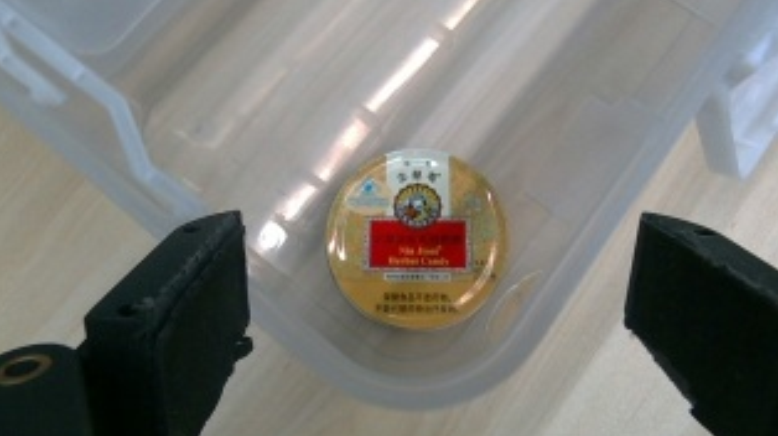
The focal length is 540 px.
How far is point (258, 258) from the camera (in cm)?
23.1
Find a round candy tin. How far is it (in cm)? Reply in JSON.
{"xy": [415, 229], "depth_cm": 20.3}
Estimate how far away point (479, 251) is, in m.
0.202
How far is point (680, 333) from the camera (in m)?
0.086
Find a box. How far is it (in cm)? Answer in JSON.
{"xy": [226, 53], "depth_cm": 25.3}
